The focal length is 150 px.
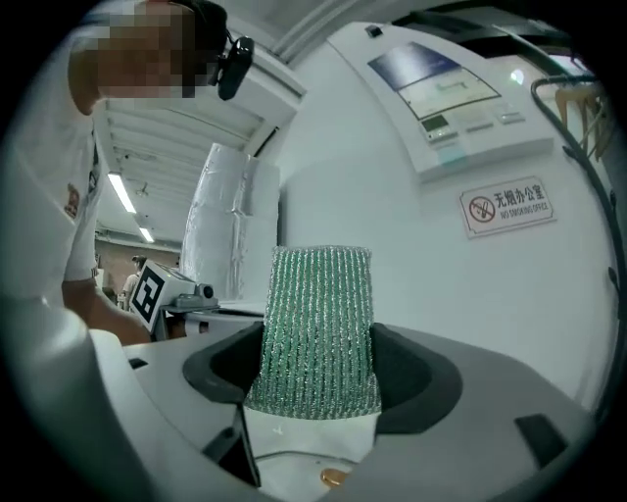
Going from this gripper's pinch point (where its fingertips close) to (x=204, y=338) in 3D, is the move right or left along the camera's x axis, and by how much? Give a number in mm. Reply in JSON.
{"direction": "left", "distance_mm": 42}

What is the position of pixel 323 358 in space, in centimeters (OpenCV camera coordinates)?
(0.5, 6.4, 7.7)

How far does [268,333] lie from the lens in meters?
0.083

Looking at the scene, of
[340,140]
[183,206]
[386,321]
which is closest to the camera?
[386,321]

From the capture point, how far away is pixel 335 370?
0.073 metres

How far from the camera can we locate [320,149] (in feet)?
2.082

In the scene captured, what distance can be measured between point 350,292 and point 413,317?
332 millimetres

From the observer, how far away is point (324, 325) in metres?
0.087

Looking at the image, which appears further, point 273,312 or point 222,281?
point 222,281

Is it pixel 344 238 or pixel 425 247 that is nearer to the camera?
pixel 425 247

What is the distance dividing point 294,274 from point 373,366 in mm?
79

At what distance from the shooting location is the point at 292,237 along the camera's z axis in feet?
2.204

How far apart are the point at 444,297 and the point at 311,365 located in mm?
354

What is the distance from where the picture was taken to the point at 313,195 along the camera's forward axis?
2.030 feet

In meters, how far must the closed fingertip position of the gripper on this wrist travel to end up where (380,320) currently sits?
0.341

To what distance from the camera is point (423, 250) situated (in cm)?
31.5

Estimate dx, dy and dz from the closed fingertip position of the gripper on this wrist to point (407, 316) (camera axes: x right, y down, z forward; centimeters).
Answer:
(23.5, 11.0, 21.0)

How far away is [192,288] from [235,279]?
343 mm

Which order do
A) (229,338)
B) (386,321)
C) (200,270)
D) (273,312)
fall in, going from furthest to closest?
(200,270) > (386,321) > (273,312) > (229,338)

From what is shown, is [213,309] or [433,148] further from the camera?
[433,148]

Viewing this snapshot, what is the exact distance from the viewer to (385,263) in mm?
380

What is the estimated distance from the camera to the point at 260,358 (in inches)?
3.03

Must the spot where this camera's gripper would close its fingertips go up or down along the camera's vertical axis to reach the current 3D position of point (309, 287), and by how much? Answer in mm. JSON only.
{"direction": "up", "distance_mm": 28}

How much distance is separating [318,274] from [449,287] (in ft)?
1.143

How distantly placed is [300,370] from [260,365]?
0.082 ft

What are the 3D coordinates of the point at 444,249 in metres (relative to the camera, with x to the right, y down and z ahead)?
(0.302, -0.003, 0.282)

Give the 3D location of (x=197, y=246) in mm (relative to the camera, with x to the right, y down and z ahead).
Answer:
(-387, -14, 411)
